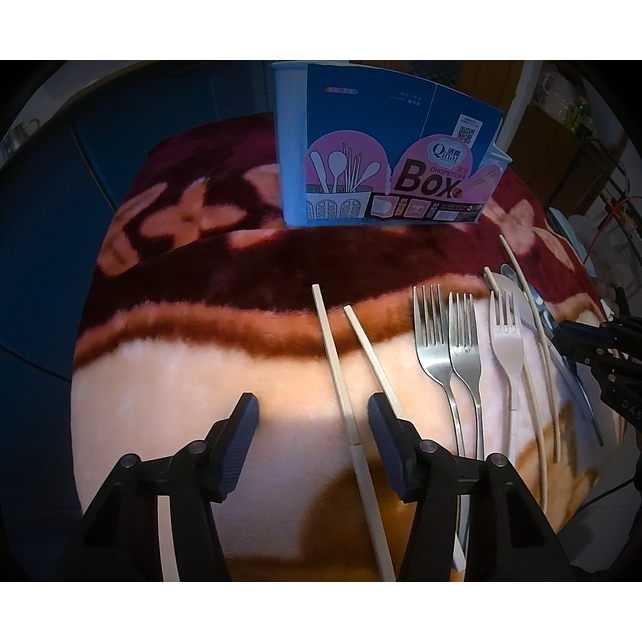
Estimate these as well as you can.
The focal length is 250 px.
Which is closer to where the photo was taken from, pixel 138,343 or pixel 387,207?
Pixel 138,343 is closer to the camera.

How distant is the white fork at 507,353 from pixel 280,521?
approx 0.164 m

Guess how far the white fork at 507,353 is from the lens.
Around 0.123 m.

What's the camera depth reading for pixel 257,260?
It's 0.151 m away.

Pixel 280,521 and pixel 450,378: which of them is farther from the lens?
Farther: pixel 450,378

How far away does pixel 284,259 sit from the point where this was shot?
Depth: 0.151 m.

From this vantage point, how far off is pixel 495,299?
About 0.139 m.

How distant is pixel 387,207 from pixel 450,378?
About 0.121 m.

